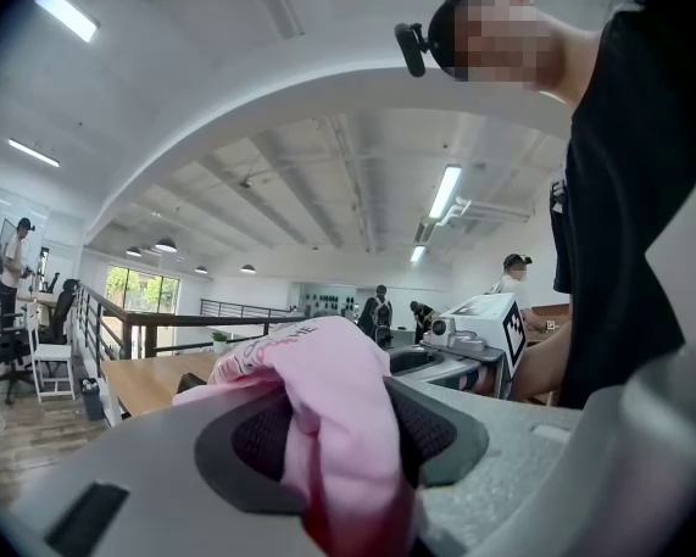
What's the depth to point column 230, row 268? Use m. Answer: 6.393
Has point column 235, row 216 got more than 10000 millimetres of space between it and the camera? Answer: no
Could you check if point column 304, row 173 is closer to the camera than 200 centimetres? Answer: no
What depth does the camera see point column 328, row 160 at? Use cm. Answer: 240.2
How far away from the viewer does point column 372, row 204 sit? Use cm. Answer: 395.9
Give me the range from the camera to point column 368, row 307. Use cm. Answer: 338.0
